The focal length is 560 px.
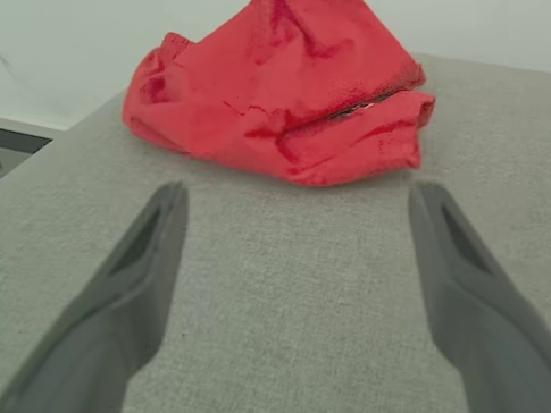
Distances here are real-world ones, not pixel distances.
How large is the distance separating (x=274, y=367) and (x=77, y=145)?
0.231 metres

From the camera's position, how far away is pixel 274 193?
0.312 metres

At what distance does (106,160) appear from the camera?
0.357m

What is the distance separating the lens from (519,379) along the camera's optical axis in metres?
0.068

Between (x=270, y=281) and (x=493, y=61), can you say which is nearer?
(x=270, y=281)

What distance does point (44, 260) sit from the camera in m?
0.280

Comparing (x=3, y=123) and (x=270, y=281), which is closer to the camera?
(x=270, y=281)

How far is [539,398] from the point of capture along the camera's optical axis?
6.5 centimetres

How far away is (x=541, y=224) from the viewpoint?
282 mm

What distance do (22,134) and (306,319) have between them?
2.756ft

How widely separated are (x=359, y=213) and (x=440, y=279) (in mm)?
208

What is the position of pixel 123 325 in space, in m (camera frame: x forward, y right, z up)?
(0.082, -0.022, -0.017)

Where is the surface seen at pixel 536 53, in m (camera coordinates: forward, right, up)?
(0.628, 0.309, 0.181)

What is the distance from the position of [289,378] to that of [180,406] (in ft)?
0.144

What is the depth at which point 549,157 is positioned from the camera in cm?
33.2

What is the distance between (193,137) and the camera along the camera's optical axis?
32.0 centimetres

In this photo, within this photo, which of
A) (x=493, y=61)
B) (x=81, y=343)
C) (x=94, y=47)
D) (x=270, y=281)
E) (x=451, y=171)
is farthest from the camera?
(x=94, y=47)

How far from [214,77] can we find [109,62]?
528 mm

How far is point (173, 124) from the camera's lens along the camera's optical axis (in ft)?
1.076

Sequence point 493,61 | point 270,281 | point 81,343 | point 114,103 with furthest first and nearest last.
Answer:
point 493,61 > point 114,103 > point 270,281 > point 81,343

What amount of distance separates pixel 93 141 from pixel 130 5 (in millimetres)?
456

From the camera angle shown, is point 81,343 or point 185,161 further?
point 185,161

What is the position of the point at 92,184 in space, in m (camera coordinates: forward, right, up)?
(0.333, -0.110, 0.014)
